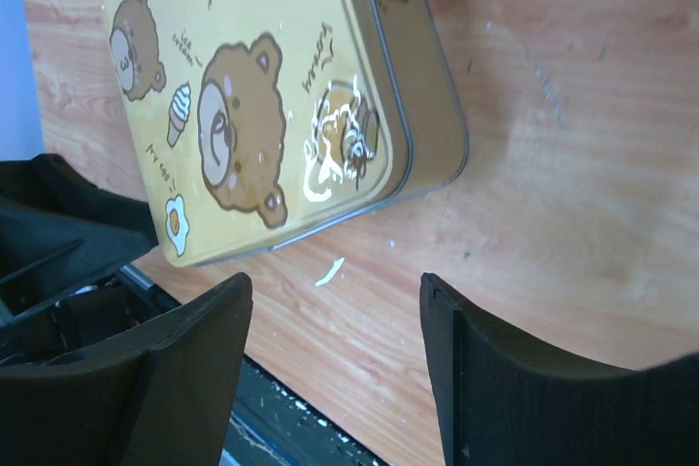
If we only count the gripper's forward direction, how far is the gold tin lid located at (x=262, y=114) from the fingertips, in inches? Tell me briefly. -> I'd say 3.1 inches.
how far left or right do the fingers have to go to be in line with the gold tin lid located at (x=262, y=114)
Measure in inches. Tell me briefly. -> Approximately 1.3 inches left.
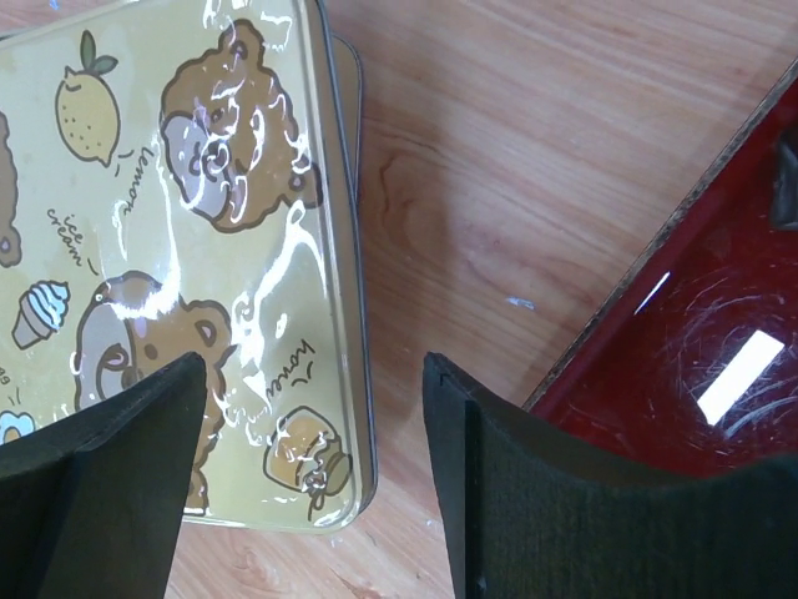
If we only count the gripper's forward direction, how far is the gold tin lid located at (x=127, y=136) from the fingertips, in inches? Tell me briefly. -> I'd say 2.9 inches.
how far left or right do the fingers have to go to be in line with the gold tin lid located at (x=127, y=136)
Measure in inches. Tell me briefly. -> Approximately 2.5 inches left.
